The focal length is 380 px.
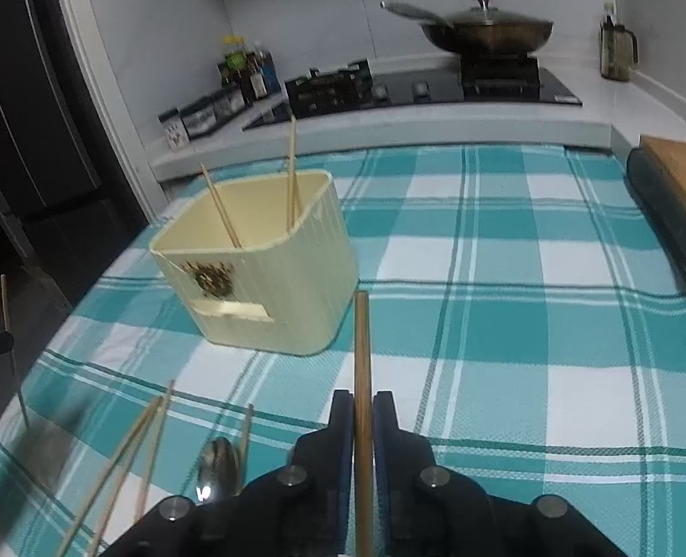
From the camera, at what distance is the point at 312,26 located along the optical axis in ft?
3.450

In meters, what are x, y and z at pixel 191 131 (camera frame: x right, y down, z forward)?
(-0.405, -0.395, 0.903)

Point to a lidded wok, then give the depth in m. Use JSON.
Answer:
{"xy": [491, 28], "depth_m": 0.603}

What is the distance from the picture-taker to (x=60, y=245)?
117.5cm

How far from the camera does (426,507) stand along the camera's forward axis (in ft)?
0.199

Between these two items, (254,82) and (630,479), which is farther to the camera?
(254,82)

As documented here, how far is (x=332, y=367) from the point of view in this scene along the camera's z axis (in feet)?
1.090

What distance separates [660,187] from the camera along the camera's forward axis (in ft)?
1.088

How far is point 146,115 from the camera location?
0.832 metres

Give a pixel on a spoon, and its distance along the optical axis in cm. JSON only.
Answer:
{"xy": [219, 466], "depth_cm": 25.1}

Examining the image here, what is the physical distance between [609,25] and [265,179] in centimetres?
102.4

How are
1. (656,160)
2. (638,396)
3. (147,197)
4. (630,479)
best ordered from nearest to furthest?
1. (630,479)
2. (638,396)
3. (656,160)
4. (147,197)

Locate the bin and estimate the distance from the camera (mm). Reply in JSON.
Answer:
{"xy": [268, 268], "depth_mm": 283}

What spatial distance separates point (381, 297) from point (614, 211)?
33.8 centimetres

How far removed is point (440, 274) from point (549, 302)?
119 millimetres

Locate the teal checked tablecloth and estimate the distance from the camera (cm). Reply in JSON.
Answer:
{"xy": [521, 305], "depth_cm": 32.9}

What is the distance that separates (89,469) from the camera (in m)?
0.289

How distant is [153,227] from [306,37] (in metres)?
0.848

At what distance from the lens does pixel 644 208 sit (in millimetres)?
393

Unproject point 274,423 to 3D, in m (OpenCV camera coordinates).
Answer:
(-0.058, 0.121, 0.298)

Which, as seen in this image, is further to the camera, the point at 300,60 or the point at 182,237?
the point at 300,60
